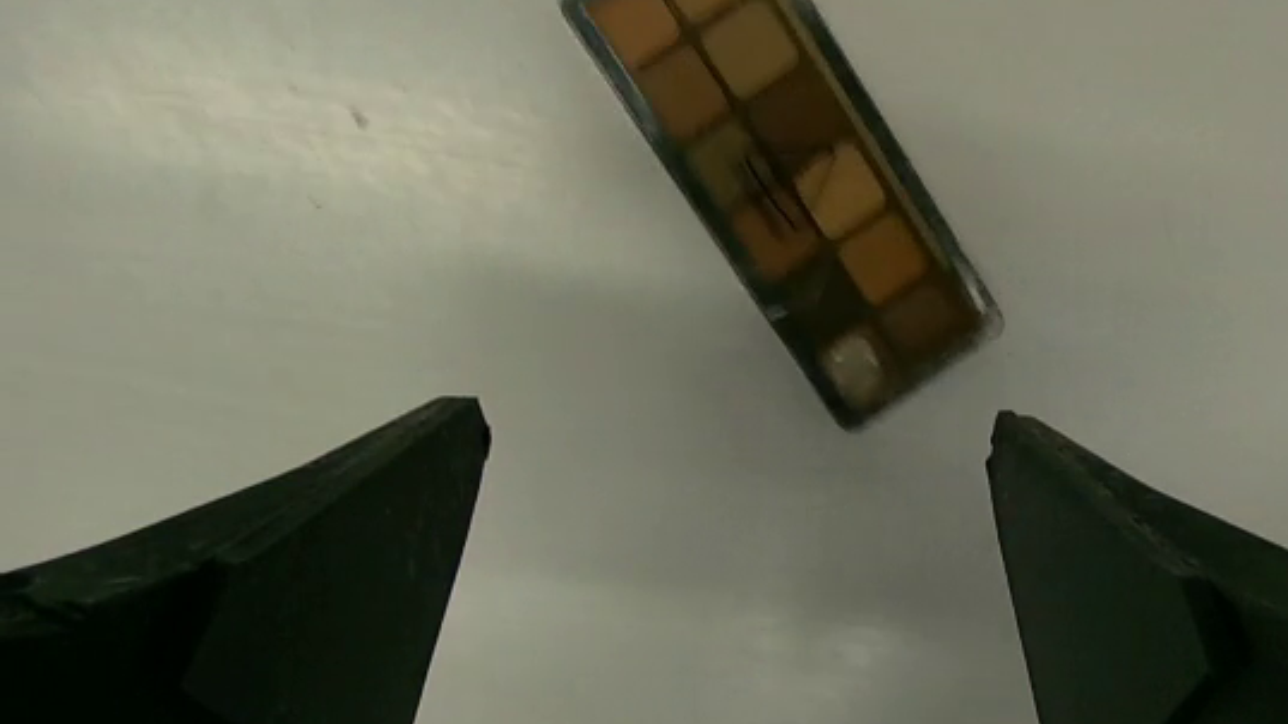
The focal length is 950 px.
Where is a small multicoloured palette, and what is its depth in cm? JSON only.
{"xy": [701, 27], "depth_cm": 23.0}
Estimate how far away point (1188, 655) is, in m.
0.08
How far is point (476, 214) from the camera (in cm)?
23.2
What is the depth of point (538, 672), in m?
0.25
